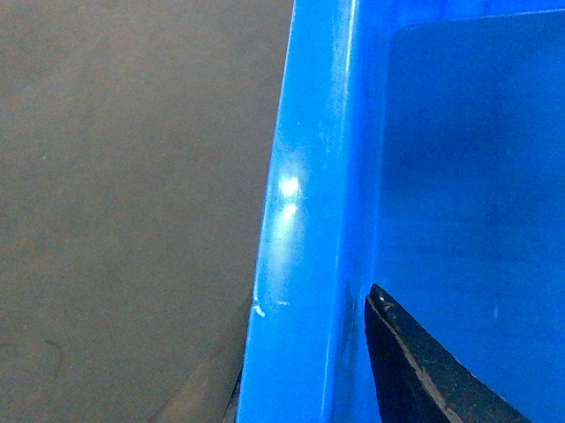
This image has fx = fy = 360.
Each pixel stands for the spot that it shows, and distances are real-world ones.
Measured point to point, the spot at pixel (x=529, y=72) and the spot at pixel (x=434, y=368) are 24.1 cm apart.
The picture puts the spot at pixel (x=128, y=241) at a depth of 37.5 cm.
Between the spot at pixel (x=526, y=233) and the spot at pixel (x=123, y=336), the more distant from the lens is the spot at pixel (x=123, y=336).
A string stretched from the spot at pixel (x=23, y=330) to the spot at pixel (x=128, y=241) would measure 12.2 cm.
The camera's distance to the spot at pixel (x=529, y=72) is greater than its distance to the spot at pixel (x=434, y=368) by 16.2 cm.
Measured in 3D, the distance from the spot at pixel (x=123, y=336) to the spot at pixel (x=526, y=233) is 32.4 cm.
